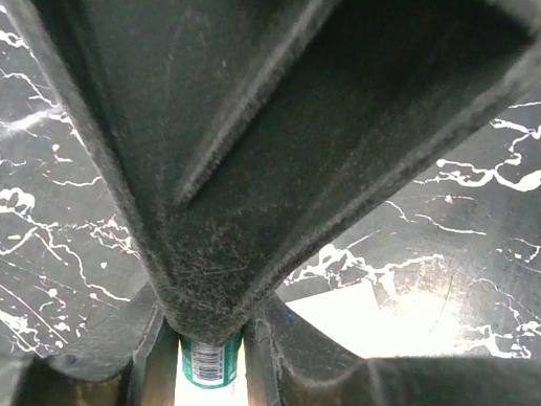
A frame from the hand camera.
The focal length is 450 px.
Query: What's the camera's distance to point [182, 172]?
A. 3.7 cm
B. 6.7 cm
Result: B.
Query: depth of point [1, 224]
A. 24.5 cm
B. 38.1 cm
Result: B.
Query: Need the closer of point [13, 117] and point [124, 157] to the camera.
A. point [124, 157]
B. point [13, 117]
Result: A.
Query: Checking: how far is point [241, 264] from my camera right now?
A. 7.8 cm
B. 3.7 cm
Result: A.
